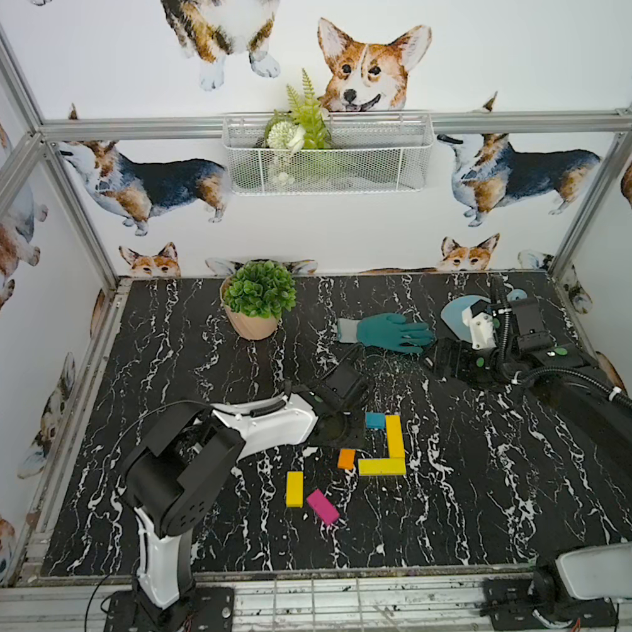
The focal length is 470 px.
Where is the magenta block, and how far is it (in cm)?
(321, 504), 86.0 cm
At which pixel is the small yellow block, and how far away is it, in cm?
(294, 479), 88.6 cm
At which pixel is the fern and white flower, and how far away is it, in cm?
(298, 138), 83.1 cm
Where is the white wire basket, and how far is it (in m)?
(367, 152), 0.860 m
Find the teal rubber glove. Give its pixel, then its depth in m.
(394, 330), 1.114 m
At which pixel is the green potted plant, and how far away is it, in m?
(255, 295), 0.977 m
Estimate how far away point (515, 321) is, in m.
0.670
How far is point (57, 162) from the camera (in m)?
0.983
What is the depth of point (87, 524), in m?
0.846
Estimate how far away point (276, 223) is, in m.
1.163
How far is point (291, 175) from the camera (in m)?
0.899
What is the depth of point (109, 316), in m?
1.199
